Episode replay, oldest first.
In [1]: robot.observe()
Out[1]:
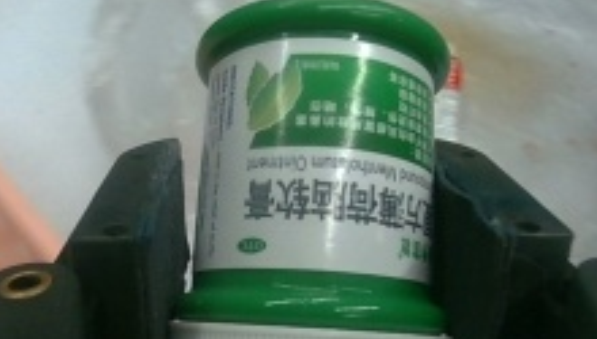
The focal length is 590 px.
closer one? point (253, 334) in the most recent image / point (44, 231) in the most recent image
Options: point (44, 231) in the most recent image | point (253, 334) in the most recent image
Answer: point (253, 334) in the most recent image
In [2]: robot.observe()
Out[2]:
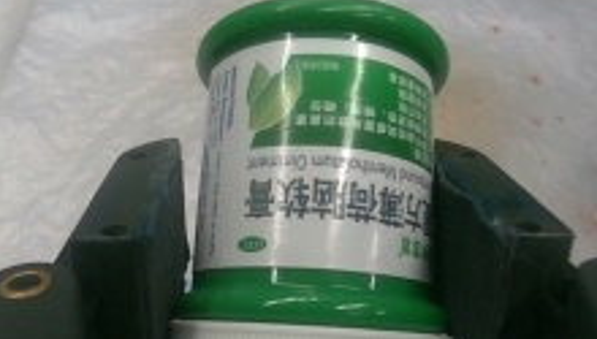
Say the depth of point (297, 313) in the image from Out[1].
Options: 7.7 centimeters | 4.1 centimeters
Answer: 7.7 centimeters
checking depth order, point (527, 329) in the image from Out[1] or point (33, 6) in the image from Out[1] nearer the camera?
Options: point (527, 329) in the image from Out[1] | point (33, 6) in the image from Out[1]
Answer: point (527, 329) in the image from Out[1]
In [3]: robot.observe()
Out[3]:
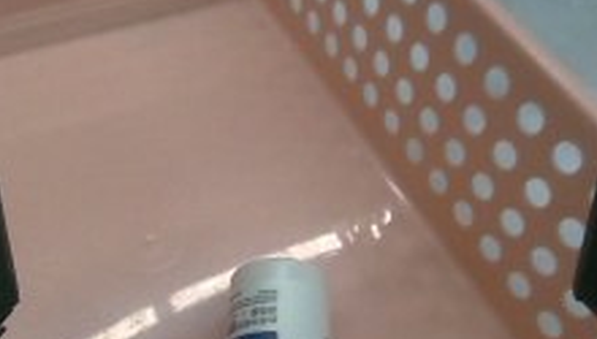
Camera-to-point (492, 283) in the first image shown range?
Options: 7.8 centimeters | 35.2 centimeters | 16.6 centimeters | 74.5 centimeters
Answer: 7.8 centimeters
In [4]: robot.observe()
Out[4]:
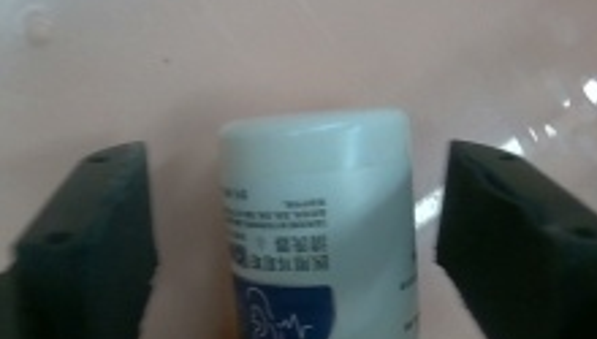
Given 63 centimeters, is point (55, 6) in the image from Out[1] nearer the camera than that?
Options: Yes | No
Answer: Yes
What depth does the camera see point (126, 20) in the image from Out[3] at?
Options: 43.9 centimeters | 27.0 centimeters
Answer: 27.0 centimeters
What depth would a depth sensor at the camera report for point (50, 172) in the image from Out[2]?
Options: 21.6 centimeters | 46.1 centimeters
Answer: 21.6 centimeters
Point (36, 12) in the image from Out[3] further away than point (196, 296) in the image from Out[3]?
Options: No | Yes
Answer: Yes
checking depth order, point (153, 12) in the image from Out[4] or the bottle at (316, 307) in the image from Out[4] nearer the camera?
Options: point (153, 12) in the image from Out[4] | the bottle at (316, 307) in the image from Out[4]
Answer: the bottle at (316, 307) in the image from Out[4]
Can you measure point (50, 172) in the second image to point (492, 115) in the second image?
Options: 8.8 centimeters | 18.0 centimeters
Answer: 18.0 centimeters
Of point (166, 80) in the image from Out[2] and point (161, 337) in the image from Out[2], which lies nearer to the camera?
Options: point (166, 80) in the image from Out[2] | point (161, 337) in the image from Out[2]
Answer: point (161, 337) in the image from Out[2]
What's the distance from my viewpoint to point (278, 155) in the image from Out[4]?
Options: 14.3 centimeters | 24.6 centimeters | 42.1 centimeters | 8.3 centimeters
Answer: 8.3 centimeters
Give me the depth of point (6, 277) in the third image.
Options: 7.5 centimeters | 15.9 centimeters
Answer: 7.5 centimeters
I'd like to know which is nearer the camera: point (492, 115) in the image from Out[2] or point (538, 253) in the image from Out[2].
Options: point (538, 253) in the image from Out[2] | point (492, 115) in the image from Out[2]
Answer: point (538, 253) in the image from Out[2]
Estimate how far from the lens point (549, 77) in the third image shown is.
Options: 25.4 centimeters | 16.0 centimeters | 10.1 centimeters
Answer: 16.0 centimeters
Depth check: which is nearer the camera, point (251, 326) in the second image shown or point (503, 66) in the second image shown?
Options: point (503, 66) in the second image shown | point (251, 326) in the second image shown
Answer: point (251, 326) in the second image shown
